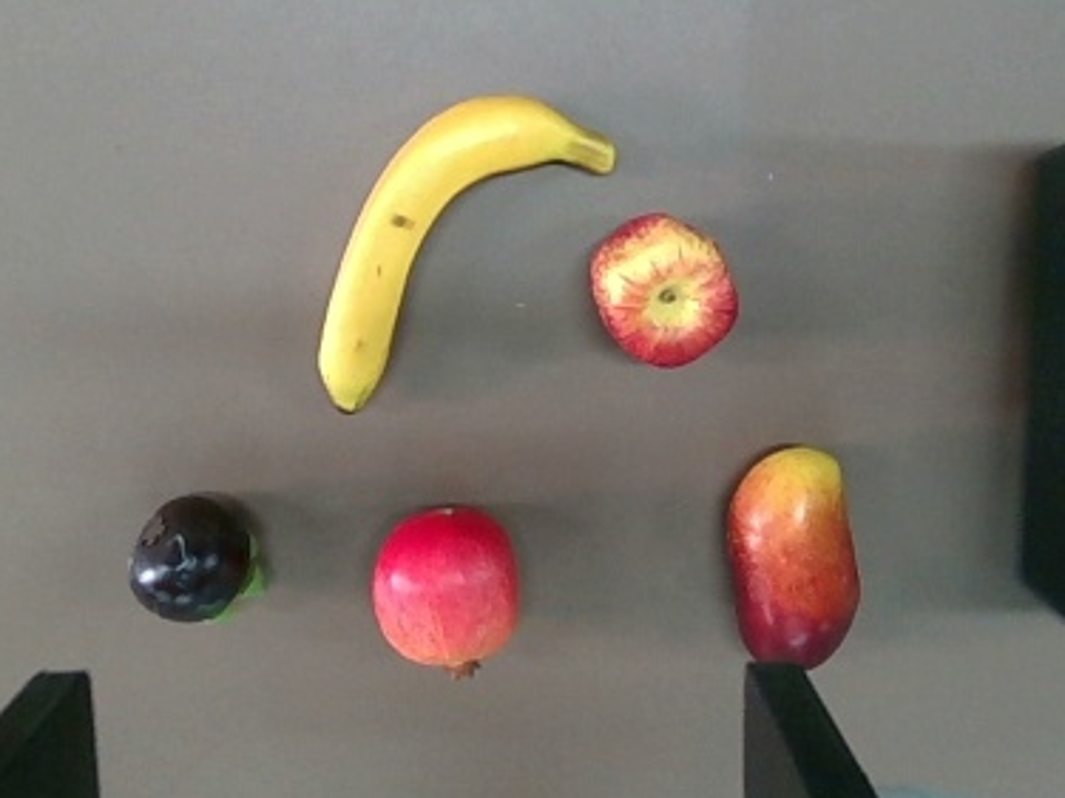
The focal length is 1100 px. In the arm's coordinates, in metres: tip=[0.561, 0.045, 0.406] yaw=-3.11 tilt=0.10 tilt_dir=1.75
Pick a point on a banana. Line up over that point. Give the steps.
Banana: pixel (492, 134)
Spot straight below the gripper: (465, 247)
Error right in the picture ~ 0.016 m
Error up in the picture ~ 0.060 m
Picture right, in the arm's axes = (cos(yaw), sin(yaw)) = (cos(-3.11), sin(-3.11)) = (-1.000, -0.032)
Picture up, in the arm's axes = (-sin(yaw), cos(yaw)) = (0.032, -1.000)
Move = error right * picture right + error up * picture up = 0.016 * (-1.000, -0.032) + 0.060 * (0.032, -1.000) = (-0.014, -0.061) m
New position = tip + move = (0.561, 0.045) + (-0.014, -0.061) = (0.547, -0.016) m
Distance to move = sqrt((-0.014)**2 + (-0.061)**2) = 0.063 m
Already lined up (within 0.02 m)? 0.063 >= 0.02, so no
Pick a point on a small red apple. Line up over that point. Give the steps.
Small red apple: pixel (663, 282)
Spot straight below the gripper: (465, 247)
Error right in the picture ~ 0.094 m
Error up in the picture ~ -0.009 m
Picture right, in the arm's axes = (cos(yaw), sin(yaw)) = (cos(-3.11), sin(-3.11)) = (-1.000, -0.032)
Picture up, in the arm's axes = (-sin(yaw), cos(yaw)) = (0.032, -1.000)
Move = error right * picture right + error up * picture up = 0.094 * (-1.000, -0.032) + (-0.009) * (0.032, -1.000) = (-0.094, 0.006) m
New position = tip + move = (0.561, 0.045) + (-0.094, 0.006) = (0.467, 0.051) m
Distance to move = sqrt((-0.094)**2 + 0.006**2) = 0.094 m
Already lined up (within 0.02 m)? 0.094 >= 0.02, so no
